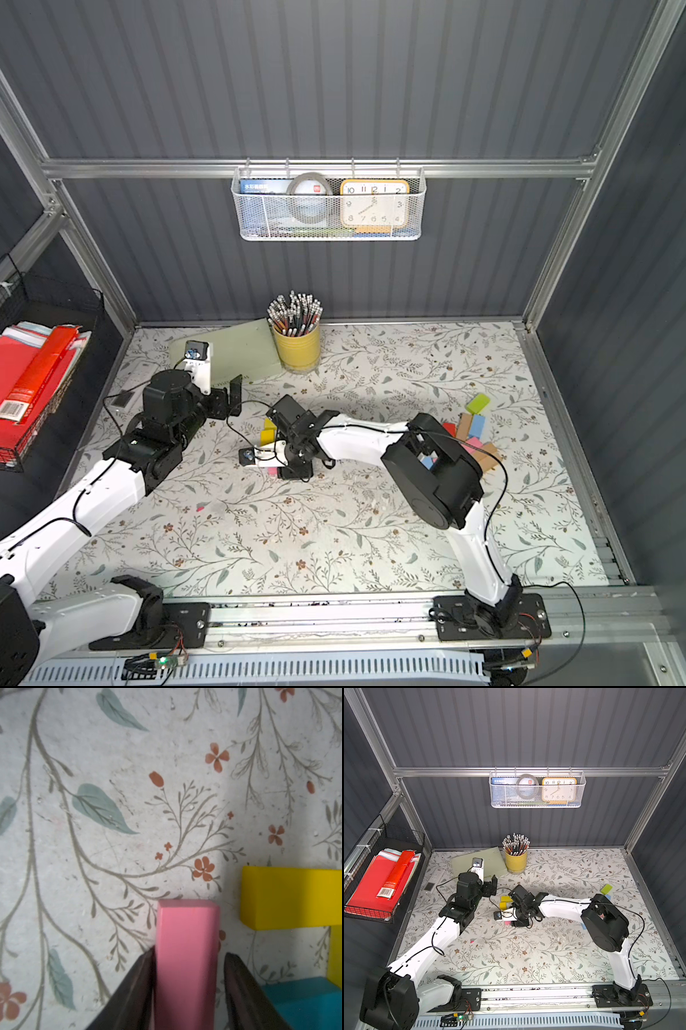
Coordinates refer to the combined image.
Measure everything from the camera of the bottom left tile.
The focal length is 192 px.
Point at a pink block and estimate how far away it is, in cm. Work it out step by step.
Position in the image: (185, 925)
Edge pixels: (155, 964), (217, 965)
Size in the image = √((217 − 155)² + (965 − 964)²) = 62 px
Actual size ≈ 2.7 cm
Depth = focal length × actual size / size in the image = 192 × 2.7 / 62 = 8.4 cm
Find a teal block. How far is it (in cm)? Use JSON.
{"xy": [307, 1001], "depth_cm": 10.6}
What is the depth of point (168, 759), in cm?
10.0
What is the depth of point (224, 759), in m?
0.11
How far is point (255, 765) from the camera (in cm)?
11.2
